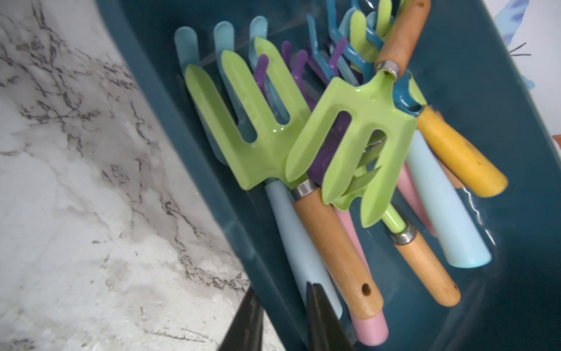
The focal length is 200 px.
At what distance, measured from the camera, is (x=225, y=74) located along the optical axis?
12.2 centimetres

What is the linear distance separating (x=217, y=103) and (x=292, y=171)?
5.5 centimetres

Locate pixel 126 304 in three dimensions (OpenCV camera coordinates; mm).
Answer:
(-96, 75, 123)

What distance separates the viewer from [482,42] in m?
0.147

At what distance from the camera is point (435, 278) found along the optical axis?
0.152m

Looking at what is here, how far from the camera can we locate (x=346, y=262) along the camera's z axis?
0.108 metres

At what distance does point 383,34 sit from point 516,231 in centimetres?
21.2

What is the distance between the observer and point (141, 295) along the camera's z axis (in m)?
0.126

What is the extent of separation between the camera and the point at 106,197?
126 millimetres

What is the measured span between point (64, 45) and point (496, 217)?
37.3 centimetres

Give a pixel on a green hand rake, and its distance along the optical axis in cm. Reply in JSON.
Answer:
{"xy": [355, 126], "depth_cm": 11.4}

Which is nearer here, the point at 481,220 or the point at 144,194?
the point at 144,194

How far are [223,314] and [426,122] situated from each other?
200 millimetres

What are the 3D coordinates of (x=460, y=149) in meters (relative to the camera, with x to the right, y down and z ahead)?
(0.138, -0.019, 0.152)

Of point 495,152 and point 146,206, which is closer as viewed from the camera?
point 146,206

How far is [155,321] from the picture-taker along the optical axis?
12.7cm

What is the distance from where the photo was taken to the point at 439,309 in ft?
0.585

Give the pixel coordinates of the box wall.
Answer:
[210, 188]
